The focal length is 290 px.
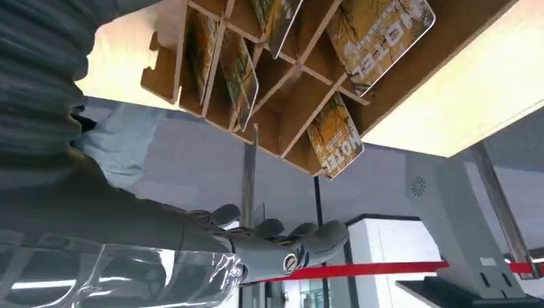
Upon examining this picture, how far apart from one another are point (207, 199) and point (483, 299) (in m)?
2.251

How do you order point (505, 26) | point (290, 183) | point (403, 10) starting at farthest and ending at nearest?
point (290, 183), point (505, 26), point (403, 10)

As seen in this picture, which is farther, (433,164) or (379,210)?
(379,210)

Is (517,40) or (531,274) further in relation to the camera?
(531,274)

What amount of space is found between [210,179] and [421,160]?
162.4 centimetres

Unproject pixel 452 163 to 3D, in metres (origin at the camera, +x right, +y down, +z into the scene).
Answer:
(0.805, 0.042, 1.279)

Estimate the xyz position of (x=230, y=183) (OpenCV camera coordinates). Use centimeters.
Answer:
(-34.9, 24.8, 249.1)

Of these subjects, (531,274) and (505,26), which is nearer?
(505,26)

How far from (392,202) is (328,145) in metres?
3.103

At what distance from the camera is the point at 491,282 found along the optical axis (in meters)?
1.017

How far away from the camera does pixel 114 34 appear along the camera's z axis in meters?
0.284

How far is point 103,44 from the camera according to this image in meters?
0.293

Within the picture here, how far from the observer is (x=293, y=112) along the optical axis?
250 millimetres

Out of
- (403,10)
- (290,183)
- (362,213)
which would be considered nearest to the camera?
(403,10)

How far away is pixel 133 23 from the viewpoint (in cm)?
27.5

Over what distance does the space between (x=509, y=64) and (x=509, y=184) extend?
3047 millimetres

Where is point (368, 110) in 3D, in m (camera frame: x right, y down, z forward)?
(0.063, -0.029, 0.189)

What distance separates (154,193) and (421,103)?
8.560ft

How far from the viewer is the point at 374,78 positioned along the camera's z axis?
14.8 centimetres

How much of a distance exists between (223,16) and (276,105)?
12.4 cm

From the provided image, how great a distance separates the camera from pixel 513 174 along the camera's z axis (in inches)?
97.31

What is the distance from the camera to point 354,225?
11.904 ft

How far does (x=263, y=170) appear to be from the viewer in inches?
89.41
